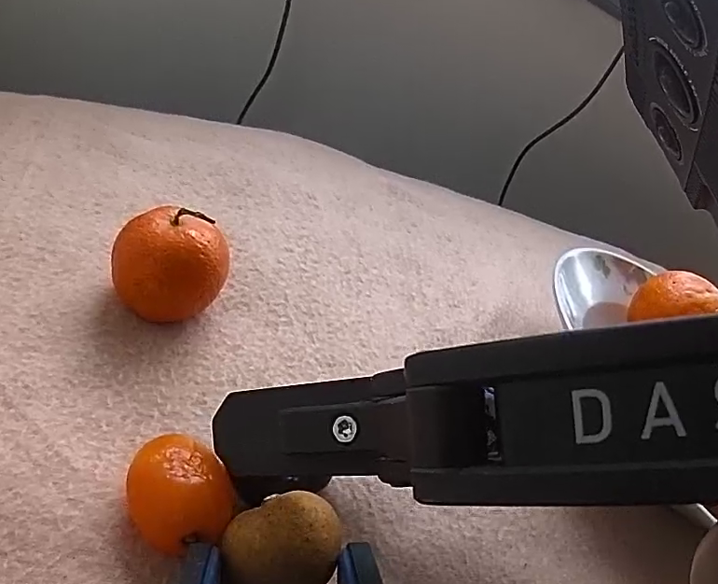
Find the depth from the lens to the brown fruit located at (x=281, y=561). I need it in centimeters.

It's about 10.6 cm away.

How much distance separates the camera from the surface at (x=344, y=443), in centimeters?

It's about 9.5 cm away.

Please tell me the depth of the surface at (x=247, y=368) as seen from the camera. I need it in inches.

It's roughly 6.7 in from the lens.

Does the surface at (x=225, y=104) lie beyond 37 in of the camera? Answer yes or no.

no

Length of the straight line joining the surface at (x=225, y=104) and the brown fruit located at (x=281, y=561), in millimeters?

The distance is about 382 mm.

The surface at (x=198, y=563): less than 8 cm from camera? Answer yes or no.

no

